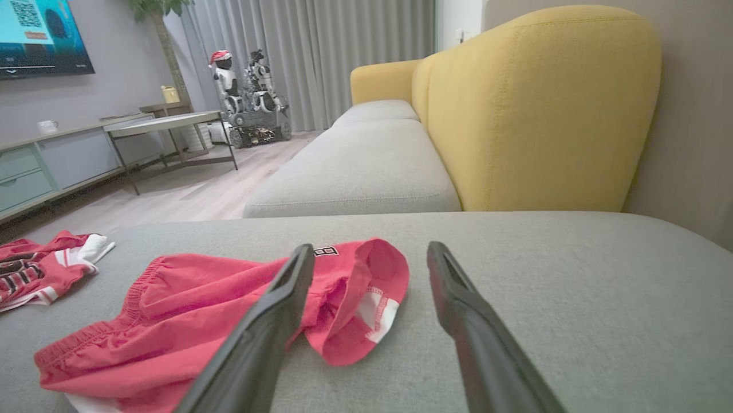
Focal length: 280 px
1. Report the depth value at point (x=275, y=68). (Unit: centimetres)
353 cm
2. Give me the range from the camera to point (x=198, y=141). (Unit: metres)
3.06 m
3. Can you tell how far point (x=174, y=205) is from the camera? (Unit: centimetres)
176 cm
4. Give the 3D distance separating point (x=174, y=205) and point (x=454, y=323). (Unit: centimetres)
209 cm
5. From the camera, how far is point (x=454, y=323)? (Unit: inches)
3 in
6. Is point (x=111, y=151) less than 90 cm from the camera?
no
